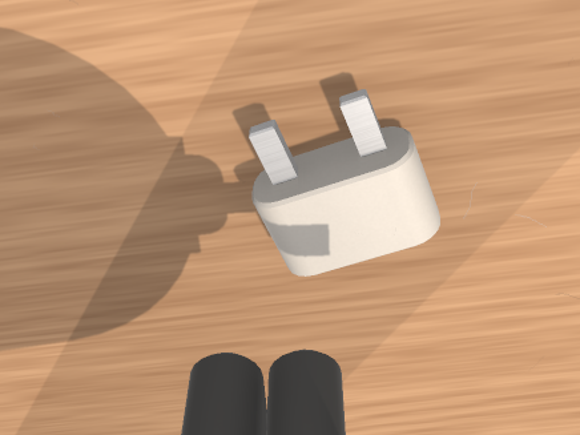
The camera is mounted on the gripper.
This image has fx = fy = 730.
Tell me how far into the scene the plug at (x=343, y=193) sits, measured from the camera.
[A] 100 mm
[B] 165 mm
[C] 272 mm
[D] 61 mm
B
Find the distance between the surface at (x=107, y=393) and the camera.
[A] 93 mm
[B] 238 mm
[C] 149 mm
B
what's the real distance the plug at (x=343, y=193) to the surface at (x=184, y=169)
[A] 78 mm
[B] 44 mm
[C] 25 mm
B
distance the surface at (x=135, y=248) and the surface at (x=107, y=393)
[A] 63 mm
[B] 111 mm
A
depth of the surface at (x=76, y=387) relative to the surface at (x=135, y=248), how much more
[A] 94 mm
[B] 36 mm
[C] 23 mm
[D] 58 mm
B
